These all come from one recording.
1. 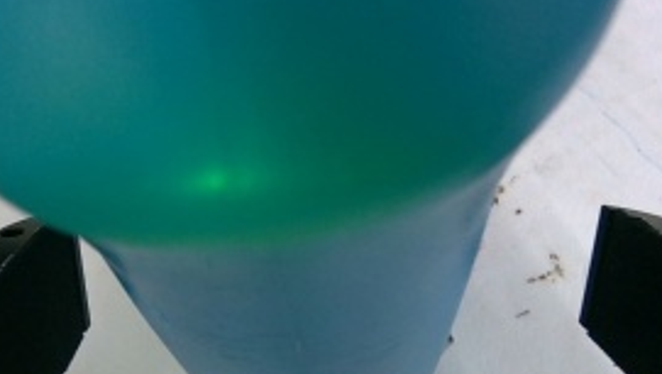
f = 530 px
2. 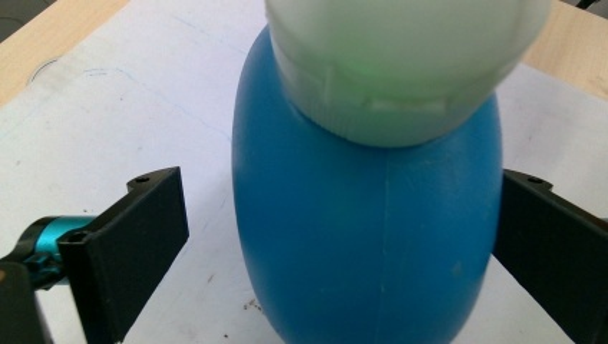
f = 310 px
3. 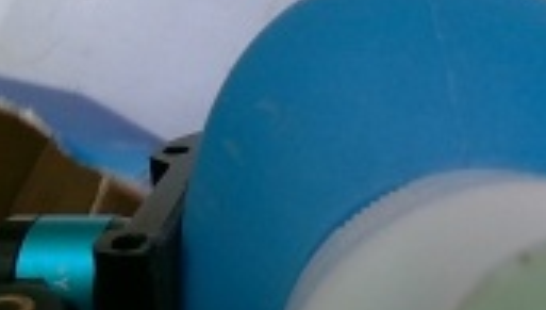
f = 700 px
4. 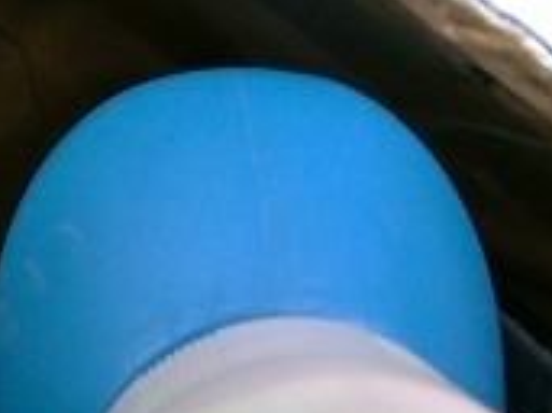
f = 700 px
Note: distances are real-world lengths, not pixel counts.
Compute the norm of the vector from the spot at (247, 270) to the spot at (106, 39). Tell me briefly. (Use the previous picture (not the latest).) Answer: I'd say 0.391 metres.
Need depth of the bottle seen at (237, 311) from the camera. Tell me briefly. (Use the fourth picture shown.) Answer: The bottle seen at (237, 311) sits about 0.070 metres away.
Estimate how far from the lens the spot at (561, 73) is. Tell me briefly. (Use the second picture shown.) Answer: I'd estimate 0.266 metres.
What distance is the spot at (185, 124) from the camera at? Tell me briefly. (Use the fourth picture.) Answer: Roughly 0.083 metres.
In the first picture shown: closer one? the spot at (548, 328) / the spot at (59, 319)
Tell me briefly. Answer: The spot at (59, 319) is closer to the camera.
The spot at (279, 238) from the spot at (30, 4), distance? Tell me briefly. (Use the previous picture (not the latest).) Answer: Roughly 0.419 metres.
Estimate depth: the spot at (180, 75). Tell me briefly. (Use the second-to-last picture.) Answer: Roughly 0.441 metres from the viewpoint.
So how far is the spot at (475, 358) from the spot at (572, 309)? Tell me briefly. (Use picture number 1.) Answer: It's about 0.037 metres.
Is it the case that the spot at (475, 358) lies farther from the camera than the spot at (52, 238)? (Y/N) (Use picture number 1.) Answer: Y
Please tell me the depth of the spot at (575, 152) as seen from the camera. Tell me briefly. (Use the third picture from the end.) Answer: The depth is 0.231 metres.
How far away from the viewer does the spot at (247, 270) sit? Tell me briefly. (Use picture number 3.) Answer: Maybe 0.079 metres.
